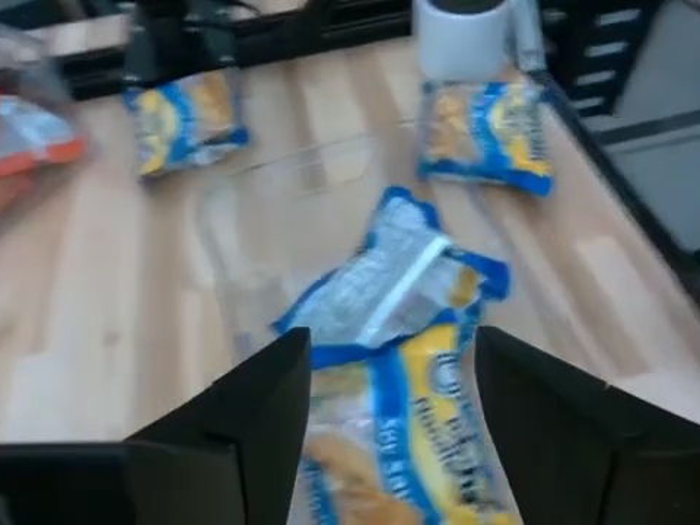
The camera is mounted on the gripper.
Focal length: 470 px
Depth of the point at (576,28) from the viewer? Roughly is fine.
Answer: 60 centimeters.
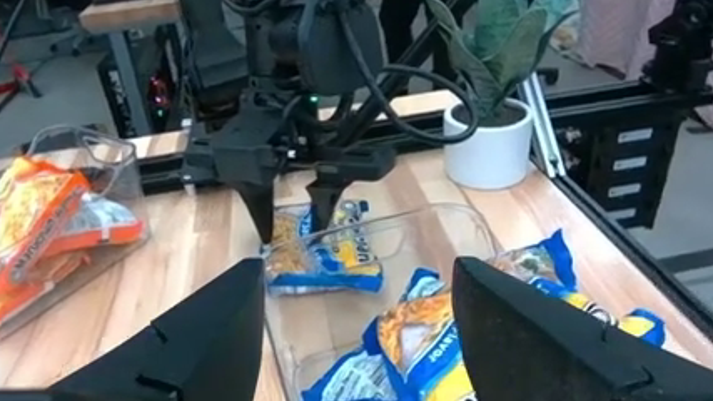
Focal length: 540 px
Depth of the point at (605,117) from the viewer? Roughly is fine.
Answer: 75 centimeters.
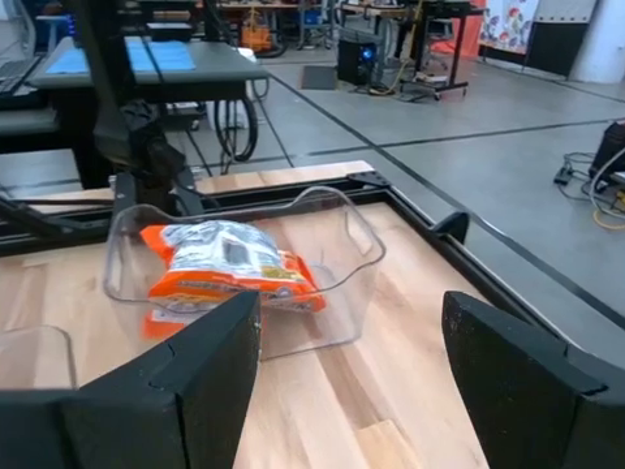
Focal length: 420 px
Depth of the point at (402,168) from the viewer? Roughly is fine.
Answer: 331 centimeters.
